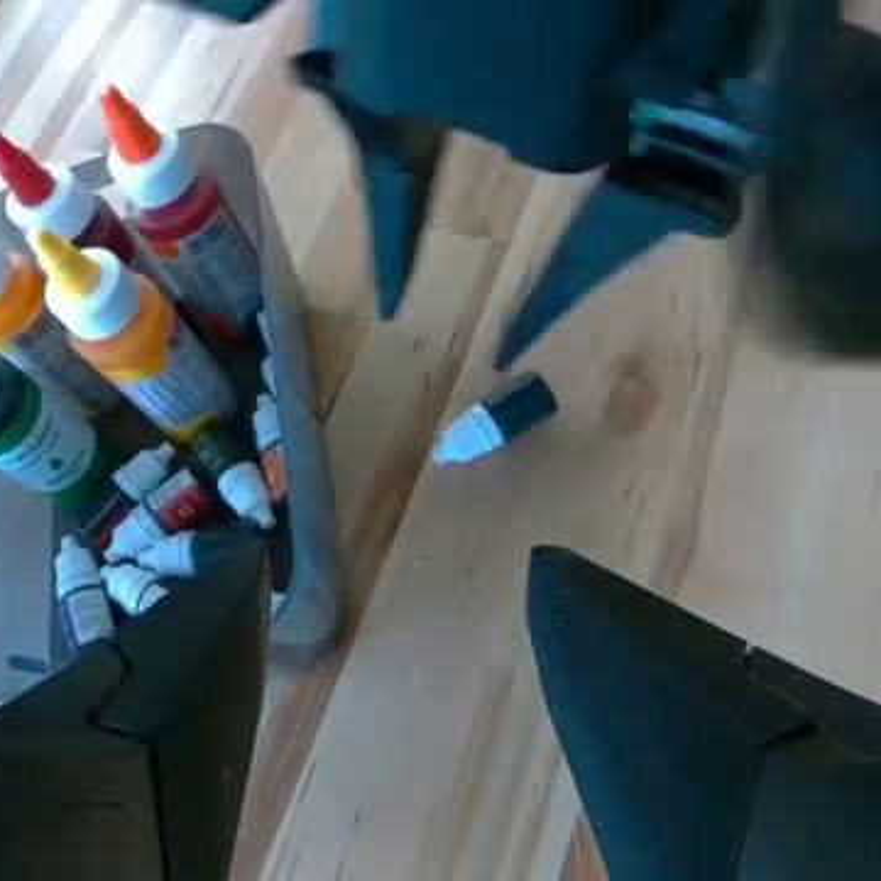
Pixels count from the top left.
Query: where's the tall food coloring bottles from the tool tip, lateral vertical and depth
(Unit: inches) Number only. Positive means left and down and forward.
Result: [3.6, -0.4, 6.0]
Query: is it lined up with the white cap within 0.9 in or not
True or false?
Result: False.
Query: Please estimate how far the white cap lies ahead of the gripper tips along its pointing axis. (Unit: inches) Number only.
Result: 7.0
